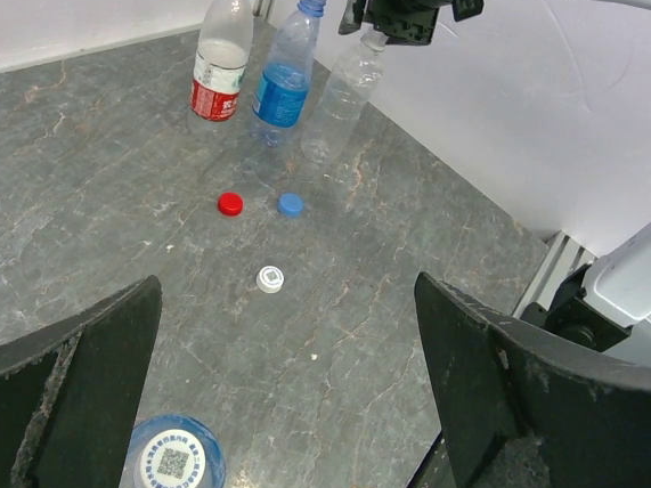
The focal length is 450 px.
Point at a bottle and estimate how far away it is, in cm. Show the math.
Pixel: (282, 91)
Opposite edges: (267, 59), (310, 73)
Apparent size = sqrt((310 - 267)**2 + (73 - 59)**2) = 45 px
Actual size ~ 5.9 cm
Distance = focal length * actual size / apparent size = 450 * 5.9 / 45 = 59.0 cm
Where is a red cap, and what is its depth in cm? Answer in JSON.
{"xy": [229, 203], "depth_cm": 56.6}
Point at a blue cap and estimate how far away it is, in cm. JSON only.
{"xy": [290, 201], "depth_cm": 60.0}
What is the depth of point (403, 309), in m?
0.561
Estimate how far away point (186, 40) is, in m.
0.772
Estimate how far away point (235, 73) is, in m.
0.550
